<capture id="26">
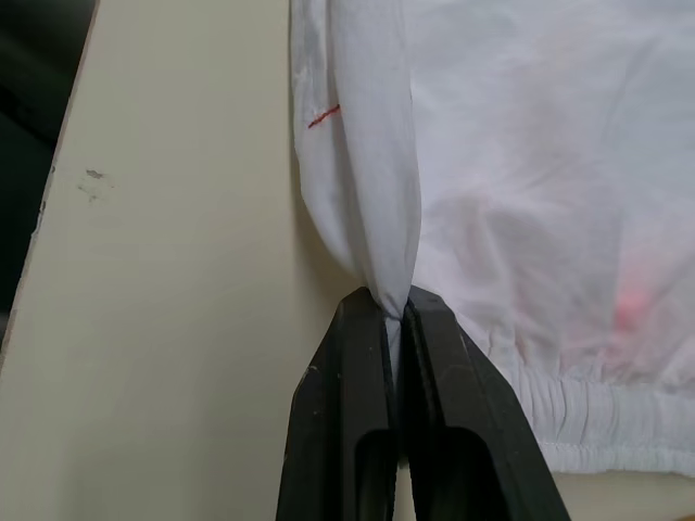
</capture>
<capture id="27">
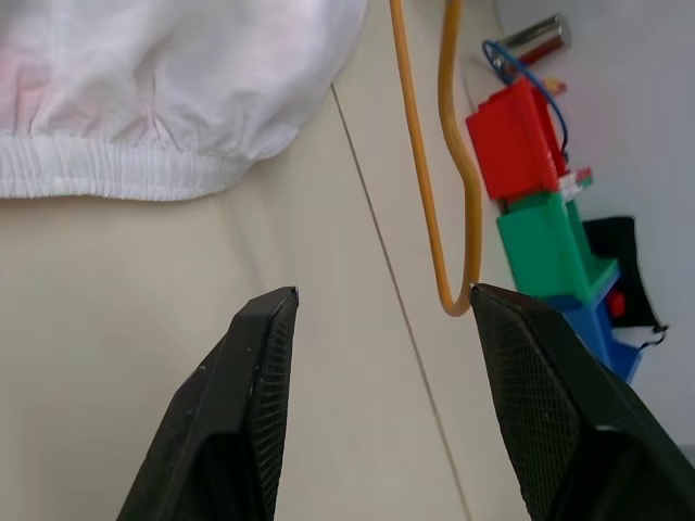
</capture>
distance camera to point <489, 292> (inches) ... 3.6
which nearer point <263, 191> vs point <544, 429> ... point <544, 429>
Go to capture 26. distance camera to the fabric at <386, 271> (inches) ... 3.2
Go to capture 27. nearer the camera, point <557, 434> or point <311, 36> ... point <557, 434>
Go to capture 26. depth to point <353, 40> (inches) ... 3.6
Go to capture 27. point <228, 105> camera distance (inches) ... 8.5
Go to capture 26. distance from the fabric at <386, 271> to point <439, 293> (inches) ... 1.1
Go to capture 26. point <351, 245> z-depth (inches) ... 3.6
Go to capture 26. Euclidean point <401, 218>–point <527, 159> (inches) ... 2.5
